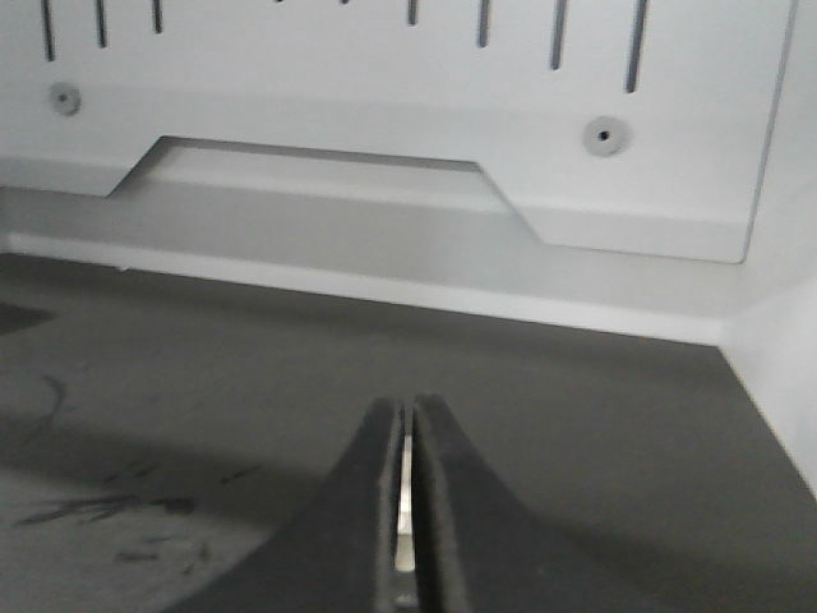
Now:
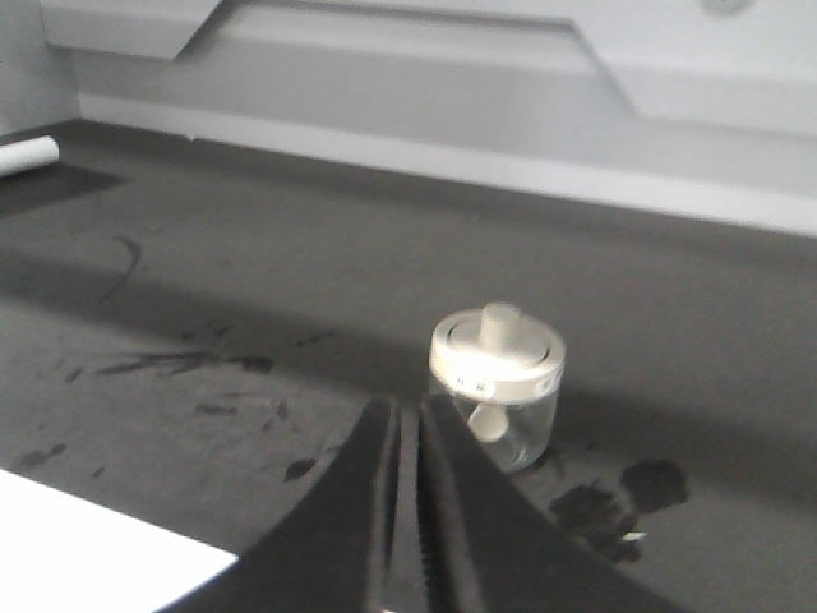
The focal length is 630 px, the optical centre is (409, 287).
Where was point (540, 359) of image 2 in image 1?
hidden
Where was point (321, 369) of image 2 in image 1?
[243, 506]
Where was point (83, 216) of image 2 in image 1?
[8, 356]
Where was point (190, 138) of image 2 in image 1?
[122, 269]
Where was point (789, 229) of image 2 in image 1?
[682, 340]
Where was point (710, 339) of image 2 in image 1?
[612, 451]
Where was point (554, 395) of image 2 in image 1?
hidden
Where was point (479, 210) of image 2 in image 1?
[403, 332]
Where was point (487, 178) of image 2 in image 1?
[410, 300]
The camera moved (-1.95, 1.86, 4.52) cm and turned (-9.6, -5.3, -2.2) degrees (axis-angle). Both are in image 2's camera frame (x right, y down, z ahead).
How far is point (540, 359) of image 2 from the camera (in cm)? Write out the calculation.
Match in image 1: hidden, so can't triangulate
Estimated depth ~ 37.6 cm
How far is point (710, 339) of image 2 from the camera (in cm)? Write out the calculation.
Match in image 1: (612, 451)
Lens distortion: small
With the camera's turn undone = (612, 451) rotated by (9.6, 5.3, 2.2) degrees = (667, 354)
Disparity in x = 667 - 710 = -43 px
Pixels from centre = 667 - 409 = 258 px
Depth = (focal length * move right - pixels from centre * move ahead) / disparity = (630 * (-1.95) - 258 * 4.52) / (-43) = (-1228.5 - 1166.16) / (-43) = -2394.66 / (-43) = 55.7 cm
